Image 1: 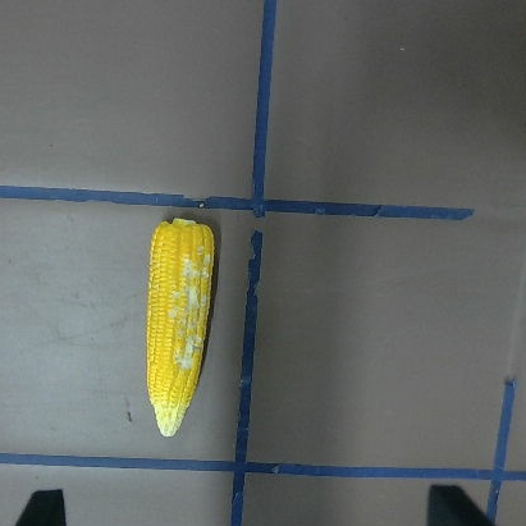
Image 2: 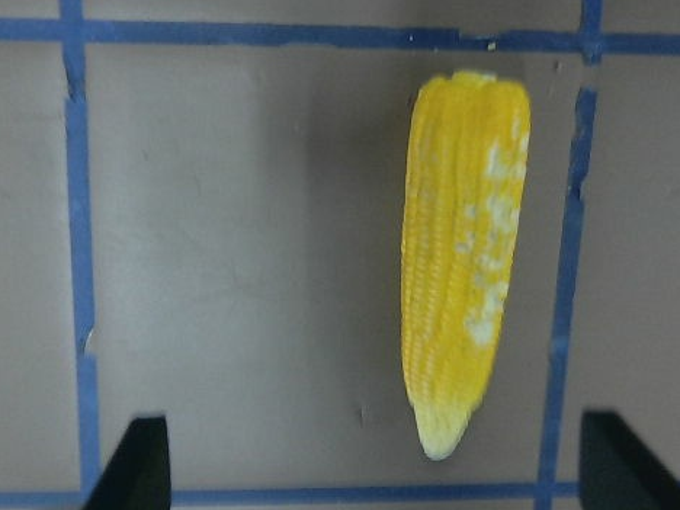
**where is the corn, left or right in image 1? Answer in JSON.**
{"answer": "left"}

